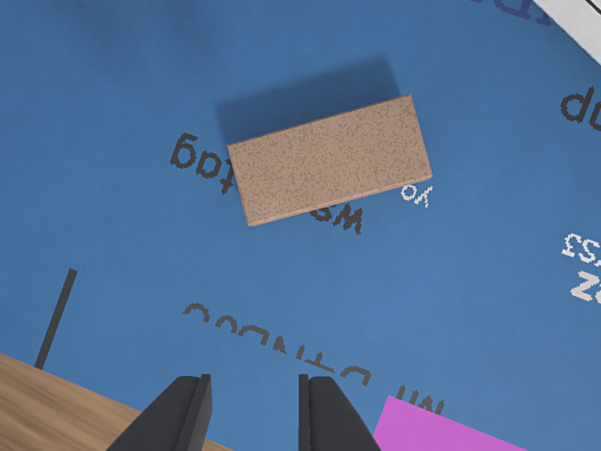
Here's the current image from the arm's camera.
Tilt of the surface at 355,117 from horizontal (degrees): 0 deg
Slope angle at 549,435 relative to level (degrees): 0 deg
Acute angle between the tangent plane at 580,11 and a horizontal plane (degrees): 36 deg
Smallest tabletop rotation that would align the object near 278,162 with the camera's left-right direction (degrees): 15 deg
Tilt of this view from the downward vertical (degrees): 4 deg
